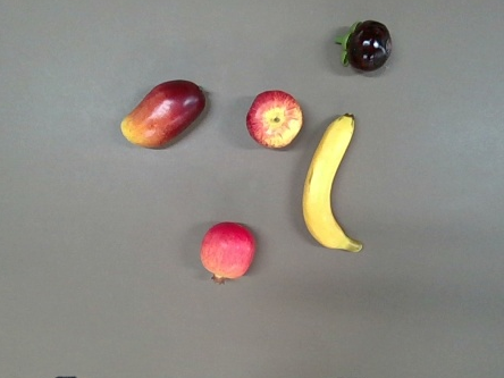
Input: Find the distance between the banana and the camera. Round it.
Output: Roughly 24in.
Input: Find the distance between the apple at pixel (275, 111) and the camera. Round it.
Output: Roughly 22in.
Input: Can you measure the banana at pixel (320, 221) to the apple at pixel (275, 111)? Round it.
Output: Roughly 6in.
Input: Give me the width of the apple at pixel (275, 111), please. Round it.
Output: Roughly 3in.
